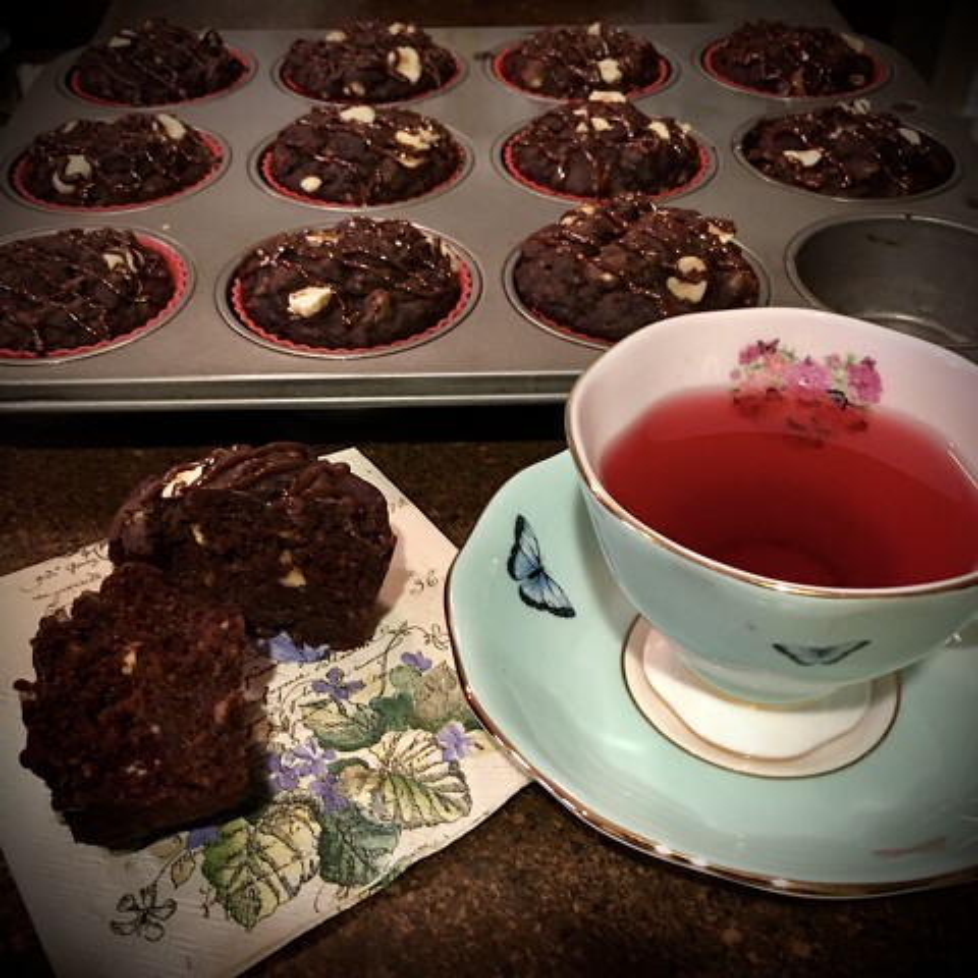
In real life, the chocolate muffin at (265, 540) is about 6.4 centimeters long.
Measured end to end, the muffin in red paper liner at (628, 267) is approximately 7.0 centimeters.
Taking its longest dimension, the red paper cupcake liner at (359, 349) measures about 6.8 centimeters.
